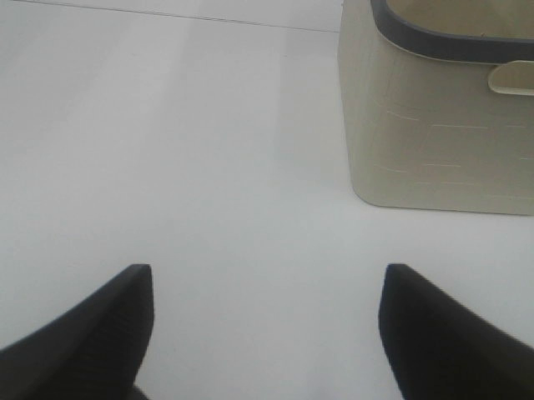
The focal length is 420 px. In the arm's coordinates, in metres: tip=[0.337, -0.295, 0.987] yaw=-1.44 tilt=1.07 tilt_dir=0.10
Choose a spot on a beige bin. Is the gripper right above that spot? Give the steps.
Beige bin: pixel (442, 117)
Where the gripper would land: below the image
Gap right in the image ≈ 0.153 m
Gap up in the image ≈ 0.208 m
Image right, in the arm's axes = (cos(yaw), sin(yaw)) = (cos(-1.44), sin(-1.44)) = (0.130, -0.991)
Image up, in the arm's axes = (-sin(yaw), cos(yaw)) = (0.991, 0.130)
Move = gap right × image right + gap up × image up = 0.153 × (0.130, -0.991) + 0.208 × (0.991, 0.130) = (0.226, -0.125) m
Goal = tip + move = (0.337, -0.295) + (0.226, -0.125) = (0.563, -0.420) m
Distance to move = √(0.226² + (-0.125)²) = 0.258 m
Lined up (within 0.02 m)? 0.258 ≥ 0.02, so no
